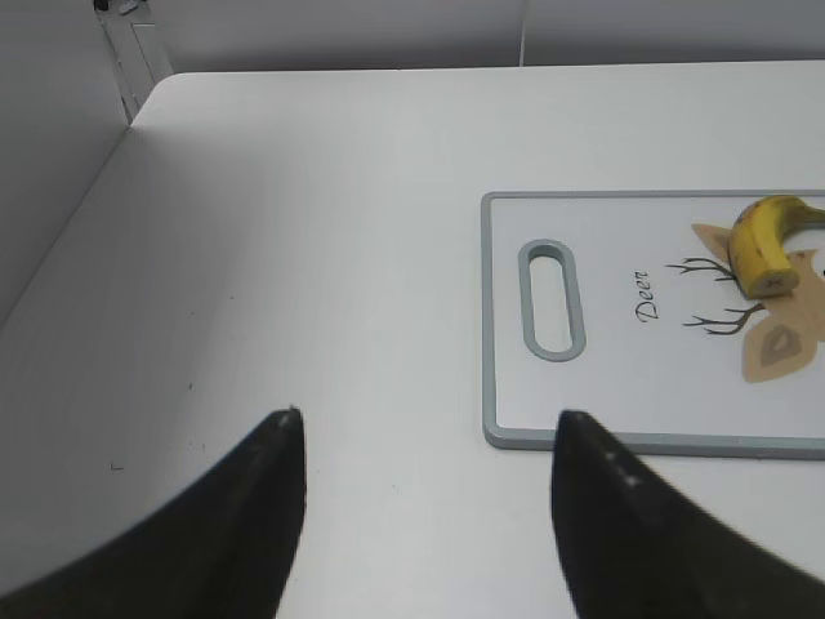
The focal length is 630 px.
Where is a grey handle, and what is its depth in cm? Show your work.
Position in the image: (545, 248)
Endpoints: (521, 304), (579, 296)
Size in pixels = sqrt((579 - 521)**2 + (304 - 296)**2) = 59 px
True size ~ 4.1 cm
Depth = focal length * true size / size in pixels = 630 * 4.1 / 59 = 43.8 cm
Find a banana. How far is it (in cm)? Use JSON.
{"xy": [763, 270], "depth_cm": 41.6}
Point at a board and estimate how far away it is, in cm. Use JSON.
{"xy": [691, 368], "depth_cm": 40.2}
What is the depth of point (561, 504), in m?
0.113
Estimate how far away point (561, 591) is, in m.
0.325
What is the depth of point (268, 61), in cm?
71.0
